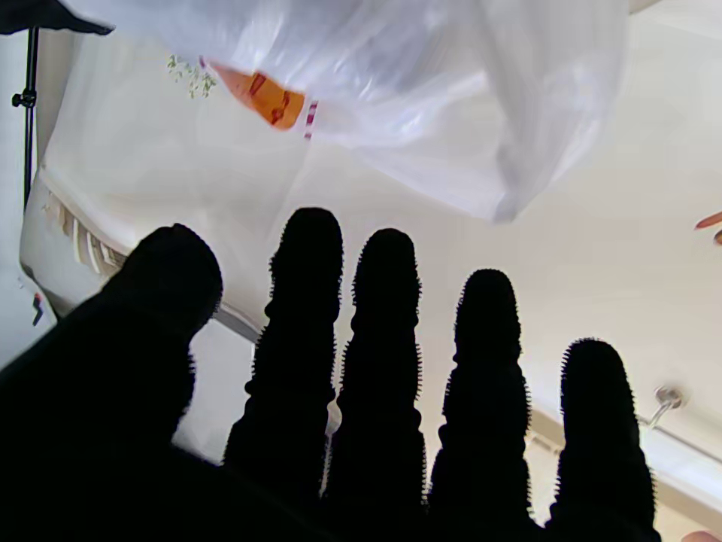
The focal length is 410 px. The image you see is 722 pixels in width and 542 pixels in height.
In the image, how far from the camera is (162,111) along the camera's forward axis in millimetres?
625

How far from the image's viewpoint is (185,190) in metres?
0.627

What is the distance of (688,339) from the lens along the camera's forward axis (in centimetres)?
39.7

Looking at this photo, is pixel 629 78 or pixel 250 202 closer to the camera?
pixel 629 78

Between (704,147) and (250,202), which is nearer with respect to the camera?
(704,147)

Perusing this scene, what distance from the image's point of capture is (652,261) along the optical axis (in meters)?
0.403

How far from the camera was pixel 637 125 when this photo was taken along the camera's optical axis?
0.398 m

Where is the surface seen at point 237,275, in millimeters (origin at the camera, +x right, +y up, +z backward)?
(-185, -7, -601)

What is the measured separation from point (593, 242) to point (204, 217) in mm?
512

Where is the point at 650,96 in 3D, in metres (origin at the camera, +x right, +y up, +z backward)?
(0.263, 0.159, -0.392)

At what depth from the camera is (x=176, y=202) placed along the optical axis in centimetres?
63.7

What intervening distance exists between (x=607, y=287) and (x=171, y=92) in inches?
24.98

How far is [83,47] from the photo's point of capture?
2.196ft

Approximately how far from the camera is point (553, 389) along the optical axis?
444 millimetres

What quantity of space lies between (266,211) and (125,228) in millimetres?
303

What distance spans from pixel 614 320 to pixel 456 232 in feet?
0.576

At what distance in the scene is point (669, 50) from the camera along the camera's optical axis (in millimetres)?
382

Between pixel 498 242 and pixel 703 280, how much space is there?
0.178m

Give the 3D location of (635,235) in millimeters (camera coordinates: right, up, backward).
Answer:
(258, 34, -406)

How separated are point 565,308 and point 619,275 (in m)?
0.057
